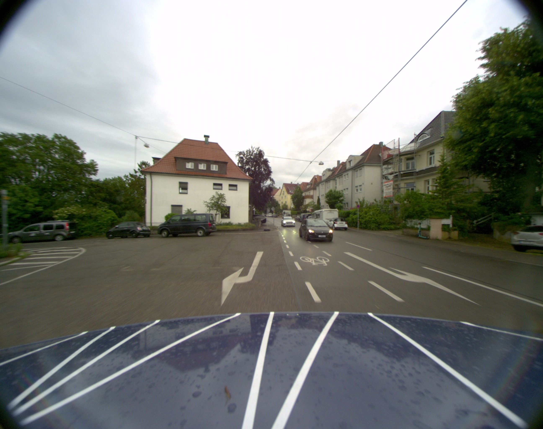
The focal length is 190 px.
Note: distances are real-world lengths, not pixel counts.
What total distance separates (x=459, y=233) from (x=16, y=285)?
23048mm

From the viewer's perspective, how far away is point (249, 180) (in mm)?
25297

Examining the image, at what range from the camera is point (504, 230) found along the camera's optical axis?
13.8m

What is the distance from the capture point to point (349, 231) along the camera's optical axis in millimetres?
21492

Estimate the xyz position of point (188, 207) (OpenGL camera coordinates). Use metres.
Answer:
(-10.22, 1.09, -23.10)

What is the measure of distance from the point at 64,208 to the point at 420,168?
1520 inches

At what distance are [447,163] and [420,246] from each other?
10021 millimetres

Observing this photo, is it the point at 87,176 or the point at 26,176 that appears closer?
the point at 26,176

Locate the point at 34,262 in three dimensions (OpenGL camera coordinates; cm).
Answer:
(-1001, -195, -800)

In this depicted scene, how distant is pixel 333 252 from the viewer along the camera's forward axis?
8986 mm

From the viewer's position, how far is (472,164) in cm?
1376

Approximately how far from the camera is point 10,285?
5.34 metres

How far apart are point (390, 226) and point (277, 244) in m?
16.1

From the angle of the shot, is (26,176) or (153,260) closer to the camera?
(153,260)

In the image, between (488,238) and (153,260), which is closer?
(153,260)

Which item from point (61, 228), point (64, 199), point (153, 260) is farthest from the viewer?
point (64, 199)

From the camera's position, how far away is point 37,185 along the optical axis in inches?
737

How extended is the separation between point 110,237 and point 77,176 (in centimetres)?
1089

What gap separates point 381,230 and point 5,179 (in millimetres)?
37397

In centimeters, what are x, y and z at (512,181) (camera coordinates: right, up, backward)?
(1909, 281, -1516)

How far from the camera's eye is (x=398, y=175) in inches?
979

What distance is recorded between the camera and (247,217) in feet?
84.9

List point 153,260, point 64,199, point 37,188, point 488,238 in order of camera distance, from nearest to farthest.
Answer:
point 153,260 < point 488,238 < point 37,188 < point 64,199
